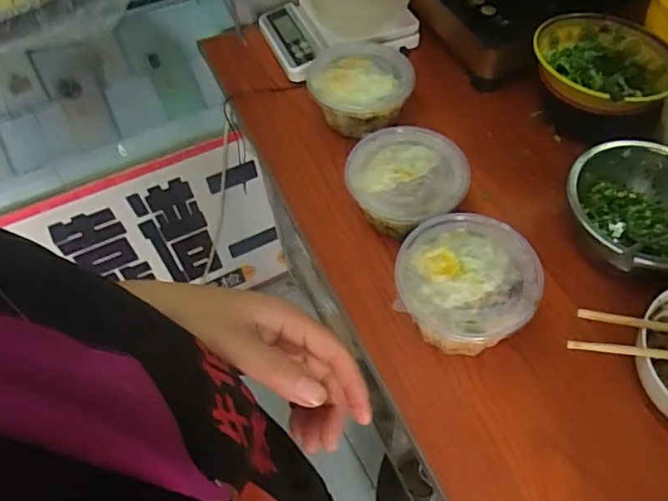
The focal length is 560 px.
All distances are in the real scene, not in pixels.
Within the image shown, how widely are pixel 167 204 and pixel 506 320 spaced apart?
0.923 meters

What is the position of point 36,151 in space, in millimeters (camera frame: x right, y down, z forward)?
(-586, -198, 1160)

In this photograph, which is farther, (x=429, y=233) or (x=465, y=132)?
(x=465, y=132)

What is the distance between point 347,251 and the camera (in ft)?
2.248

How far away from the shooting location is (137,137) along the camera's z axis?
1.174m

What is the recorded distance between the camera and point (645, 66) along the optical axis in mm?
724

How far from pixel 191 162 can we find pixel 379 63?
55.7 centimetres

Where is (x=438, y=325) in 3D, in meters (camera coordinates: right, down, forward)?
(0.101, 0.072, 0.528)

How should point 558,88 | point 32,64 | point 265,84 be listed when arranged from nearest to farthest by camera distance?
point 558,88
point 265,84
point 32,64

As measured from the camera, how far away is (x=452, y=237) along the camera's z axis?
0.576 m

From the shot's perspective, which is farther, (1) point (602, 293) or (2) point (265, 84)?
(2) point (265, 84)

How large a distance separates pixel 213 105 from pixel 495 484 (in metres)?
0.925

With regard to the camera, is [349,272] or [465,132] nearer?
[349,272]

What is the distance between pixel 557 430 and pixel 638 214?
305 mm

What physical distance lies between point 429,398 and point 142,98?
0.905 metres

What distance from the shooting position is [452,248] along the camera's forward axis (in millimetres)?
568

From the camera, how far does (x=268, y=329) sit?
0.358 meters

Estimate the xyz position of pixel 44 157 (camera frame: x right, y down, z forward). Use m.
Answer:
(-0.571, -0.186, 1.159)

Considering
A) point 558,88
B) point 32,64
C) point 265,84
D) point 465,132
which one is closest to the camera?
point 558,88

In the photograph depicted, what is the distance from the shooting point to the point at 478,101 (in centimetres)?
82.0

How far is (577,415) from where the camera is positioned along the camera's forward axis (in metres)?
0.550

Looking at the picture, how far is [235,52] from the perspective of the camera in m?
0.924

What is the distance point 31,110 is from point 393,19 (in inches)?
30.30
